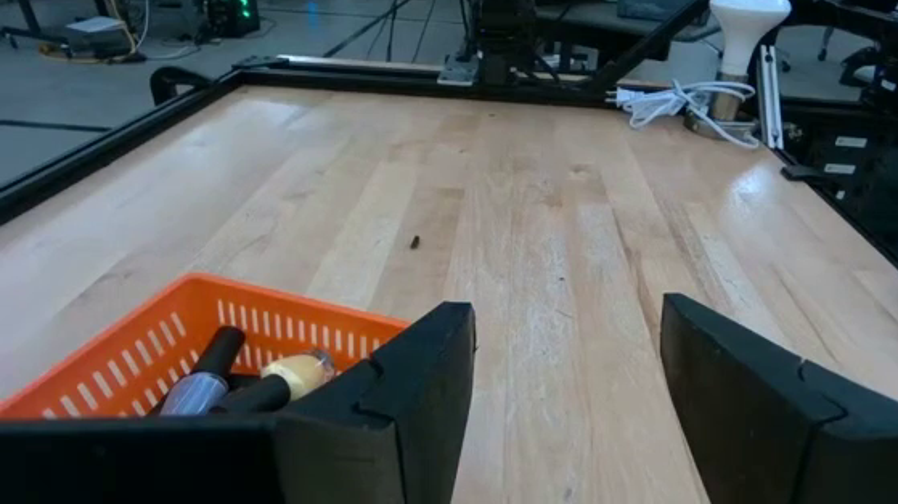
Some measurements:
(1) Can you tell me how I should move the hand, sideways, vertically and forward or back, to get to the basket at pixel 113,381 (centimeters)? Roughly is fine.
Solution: left by 20 cm; down by 9 cm; forward by 10 cm
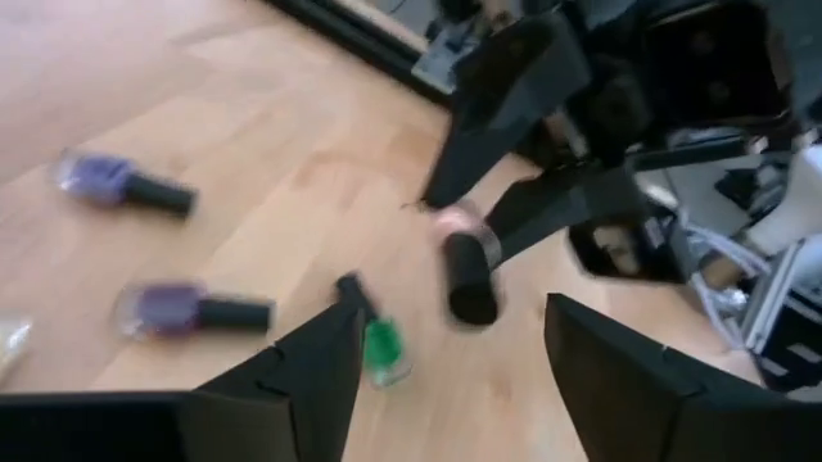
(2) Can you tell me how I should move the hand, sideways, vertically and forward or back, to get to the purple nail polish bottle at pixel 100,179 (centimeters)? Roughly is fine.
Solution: left by 17 cm; up by 1 cm; forward by 10 cm
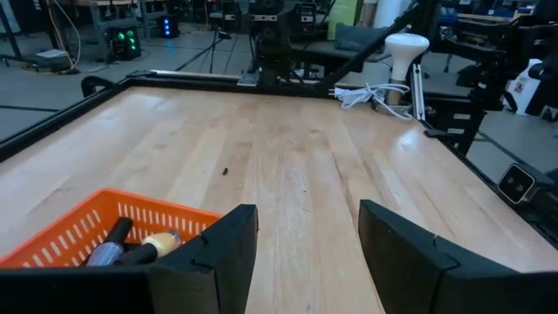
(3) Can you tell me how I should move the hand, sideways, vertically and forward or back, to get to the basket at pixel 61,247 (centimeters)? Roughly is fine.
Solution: left by 20 cm; down by 9 cm; forward by 10 cm
